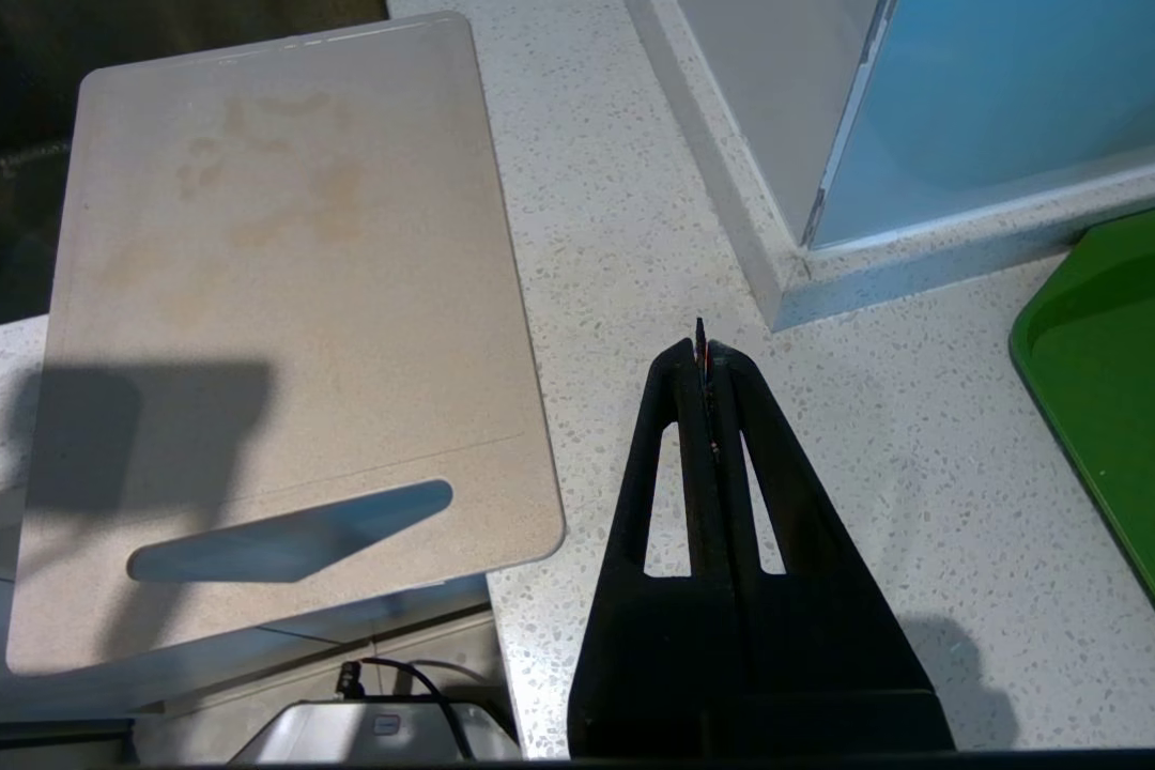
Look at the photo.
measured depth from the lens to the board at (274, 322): 35.7 centimeters
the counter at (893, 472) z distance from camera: 32.9 centimeters
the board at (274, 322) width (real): 24.4 centimeters
